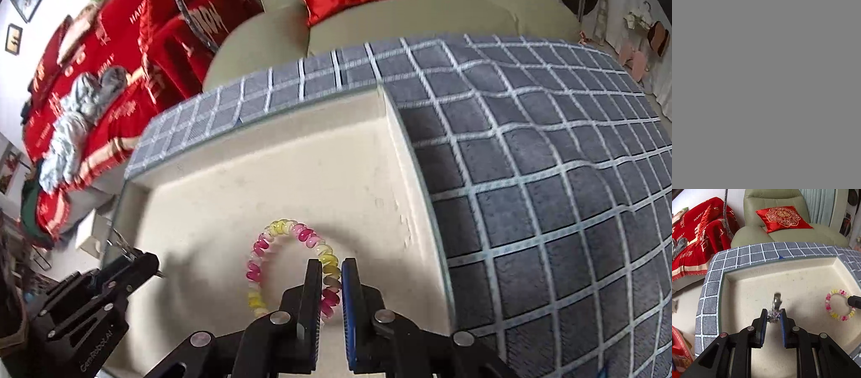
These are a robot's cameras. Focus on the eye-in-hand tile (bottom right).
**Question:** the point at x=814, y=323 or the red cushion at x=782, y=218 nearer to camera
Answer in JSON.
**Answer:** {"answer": "point at x=814, y=323"}

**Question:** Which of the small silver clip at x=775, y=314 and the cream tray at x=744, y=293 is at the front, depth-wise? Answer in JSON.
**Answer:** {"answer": "small silver clip"}

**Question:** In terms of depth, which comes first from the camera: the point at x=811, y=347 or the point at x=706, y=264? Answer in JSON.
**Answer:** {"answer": "point at x=811, y=347"}

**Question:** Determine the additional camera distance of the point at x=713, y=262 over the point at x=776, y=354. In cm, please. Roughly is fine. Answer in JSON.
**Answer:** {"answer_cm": 15}

